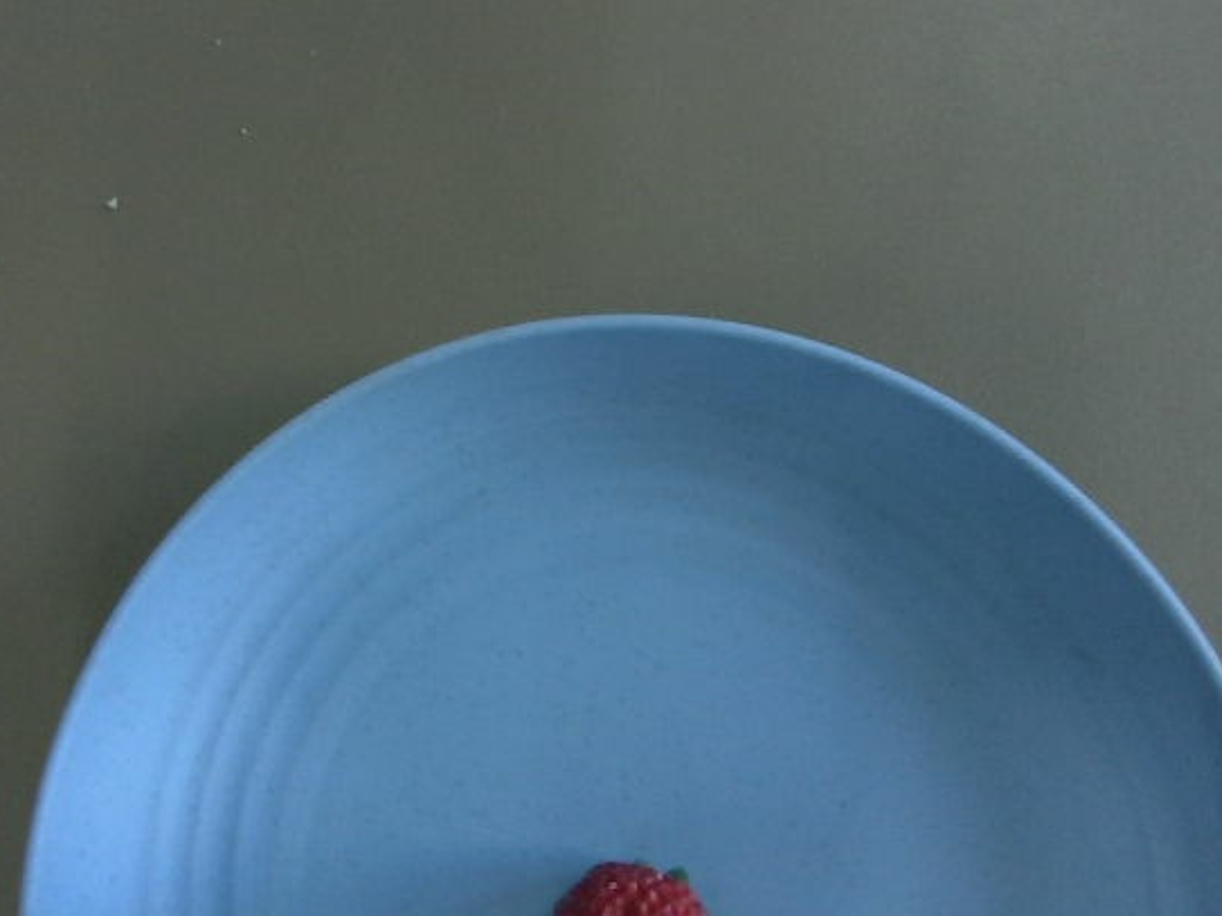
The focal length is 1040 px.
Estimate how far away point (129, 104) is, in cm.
21.8
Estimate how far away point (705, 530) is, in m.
0.191
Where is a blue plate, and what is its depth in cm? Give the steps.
Pixel: (696, 595)
Endpoints: (115, 616), (1187, 616)
Size in the image = 1187 − 115 = 1072 px
True size ≈ 18.4 cm
Distance from the camera = focal length × true size / size in the image = 1040 × 18.4 / 1072 = 17.9 cm
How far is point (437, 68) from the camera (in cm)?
21.1
